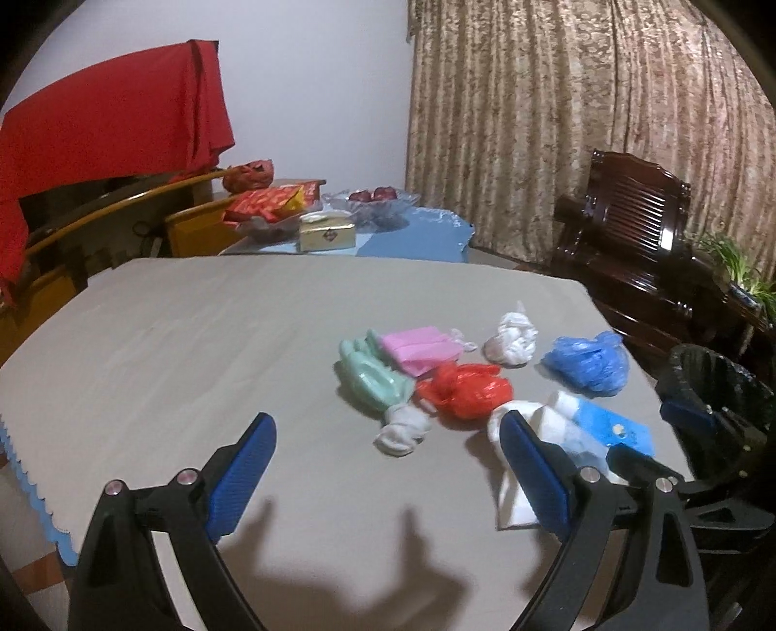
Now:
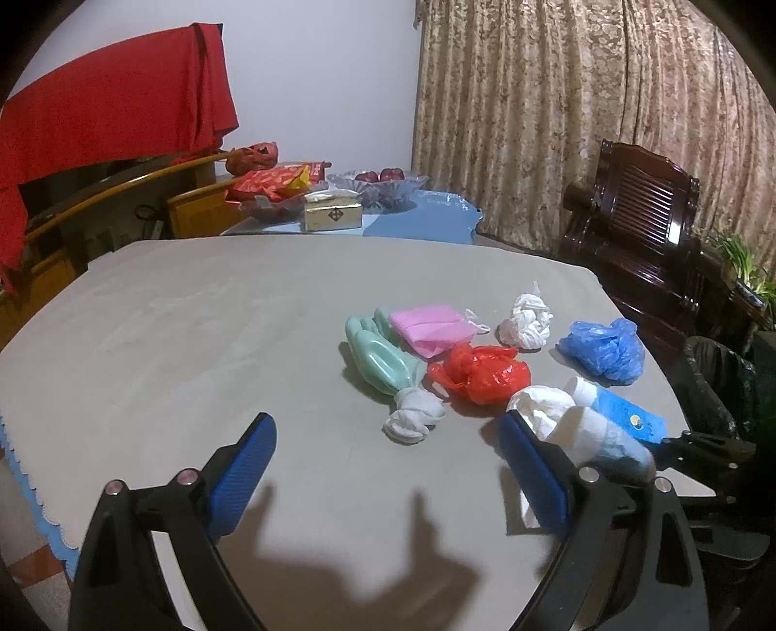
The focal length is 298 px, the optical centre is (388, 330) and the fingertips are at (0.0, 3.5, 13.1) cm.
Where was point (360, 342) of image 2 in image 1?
[352, 363]
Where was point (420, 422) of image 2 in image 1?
[408, 436]
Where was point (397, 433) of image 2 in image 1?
[387, 446]
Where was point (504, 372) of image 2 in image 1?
[486, 389]
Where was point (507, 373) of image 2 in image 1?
[488, 389]
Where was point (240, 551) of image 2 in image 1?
[239, 565]
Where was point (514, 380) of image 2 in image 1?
[496, 396]
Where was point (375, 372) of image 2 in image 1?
[366, 390]
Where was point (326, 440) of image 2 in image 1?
[321, 454]
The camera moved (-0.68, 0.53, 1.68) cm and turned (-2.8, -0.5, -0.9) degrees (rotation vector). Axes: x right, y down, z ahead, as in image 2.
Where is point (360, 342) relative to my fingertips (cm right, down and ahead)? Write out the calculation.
Same point in image 1: (352, 363)
Lens distortion: small
Without the rotation = (352, 363) rotated by (2.8, 0.5, 0.9) degrees = (354, 348)
Shift in x = 354 - 360 = -6 px, too small to triangulate
Estimated depth ≈ 22.8 cm
Right of the camera = (x - centre x) * depth / focal length = (360 - 388) * 22.8 / 298 = -2.1 cm
Down from the camera = (y - centre y) * depth / focal length = (342 - 330) * 22.8 / 298 = 0.9 cm
Offset = (right, down, depth) - fingertips = (-2.1, 0.9, 22.8) - (0.0, 3.5, 13.1) = (-2.1, -2.6, 9.7) cm
Between the fingers? no
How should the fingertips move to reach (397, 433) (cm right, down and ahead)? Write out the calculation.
Same point in image 1: (387, 446)
Lens distortion: small
Without the rotation = (387, 446) rotated by (2.8, 0.5, 0.9) degrees = (388, 430)
Shift in x = 388 - 397 = -9 px, too small to triangulate
Estimated depth ≈ 19.9 cm
Right of the camera ≈ 0.6 cm
Down from the camera ≈ 7.2 cm
Offset = (right, down, depth) - fingertips = (0.6, 7.2, 19.9) - (0.0, 3.5, 13.1) = (0.6, 3.7, 6.8) cm
Between the fingers? no
